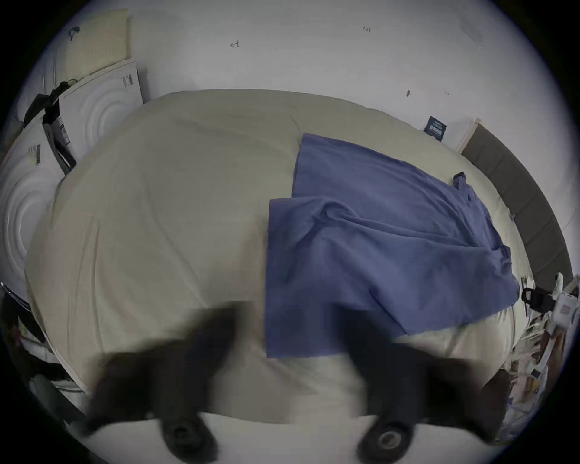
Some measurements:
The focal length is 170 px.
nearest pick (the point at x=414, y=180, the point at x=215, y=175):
point at x=215, y=175
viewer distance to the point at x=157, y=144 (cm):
26.3
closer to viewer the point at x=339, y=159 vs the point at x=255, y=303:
point at x=255, y=303
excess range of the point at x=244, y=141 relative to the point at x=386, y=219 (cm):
6.8
